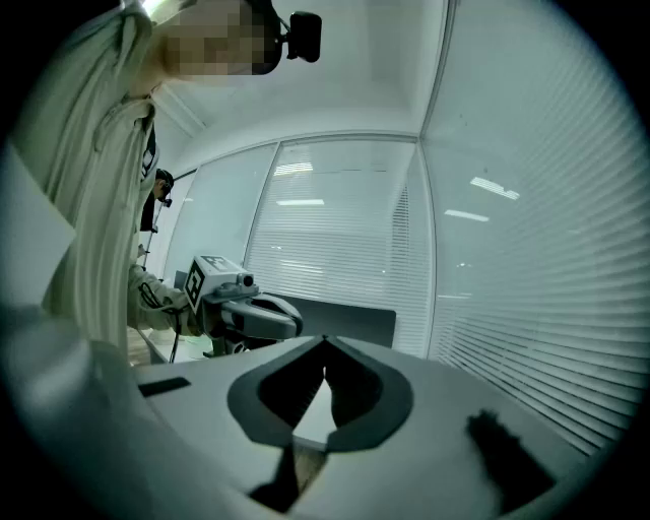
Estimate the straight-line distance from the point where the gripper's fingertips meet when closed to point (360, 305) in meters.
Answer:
0.746

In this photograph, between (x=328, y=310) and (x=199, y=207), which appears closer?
(x=328, y=310)

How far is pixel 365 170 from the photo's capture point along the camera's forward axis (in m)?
1.016

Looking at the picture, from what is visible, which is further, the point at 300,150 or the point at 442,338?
the point at 300,150

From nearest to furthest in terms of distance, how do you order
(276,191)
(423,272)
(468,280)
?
(468,280) → (423,272) → (276,191)

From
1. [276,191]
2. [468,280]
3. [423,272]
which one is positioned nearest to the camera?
[468,280]

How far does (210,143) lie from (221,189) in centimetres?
89.2

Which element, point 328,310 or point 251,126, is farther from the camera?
point 251,126

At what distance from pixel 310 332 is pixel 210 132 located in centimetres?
267.0

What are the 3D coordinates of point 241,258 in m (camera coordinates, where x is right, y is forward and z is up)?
(-0.626, 1.047, -0.005)

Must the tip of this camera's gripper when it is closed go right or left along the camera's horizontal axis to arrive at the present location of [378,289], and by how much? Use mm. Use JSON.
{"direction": "right", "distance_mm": 290}

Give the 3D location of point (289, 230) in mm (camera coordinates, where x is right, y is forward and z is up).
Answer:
(-246, 1017, 189)

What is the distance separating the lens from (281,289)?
0.918 m

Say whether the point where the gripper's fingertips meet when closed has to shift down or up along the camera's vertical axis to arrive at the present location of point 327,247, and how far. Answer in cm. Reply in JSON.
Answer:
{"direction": "up", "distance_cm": 11.7}

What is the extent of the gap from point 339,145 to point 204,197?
4.800 ft

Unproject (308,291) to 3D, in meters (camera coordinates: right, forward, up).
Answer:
(-0.105, 0.877, -0.199)

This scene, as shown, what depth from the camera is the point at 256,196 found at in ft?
3.813

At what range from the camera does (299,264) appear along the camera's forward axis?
93.4cm

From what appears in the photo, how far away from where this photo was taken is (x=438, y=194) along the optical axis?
0.771m

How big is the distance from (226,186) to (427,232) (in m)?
1.745

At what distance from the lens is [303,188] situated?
109.2 cm

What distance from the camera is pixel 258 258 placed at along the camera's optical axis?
101.8 cm

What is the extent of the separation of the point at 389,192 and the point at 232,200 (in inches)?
51.50

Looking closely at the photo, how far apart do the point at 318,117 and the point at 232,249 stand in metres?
1.501

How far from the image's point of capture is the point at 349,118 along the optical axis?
1.146 meters

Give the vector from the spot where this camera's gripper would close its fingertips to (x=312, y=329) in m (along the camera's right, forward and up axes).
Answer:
(-0.068, 0.673, -0.334)

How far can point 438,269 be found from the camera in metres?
0.753
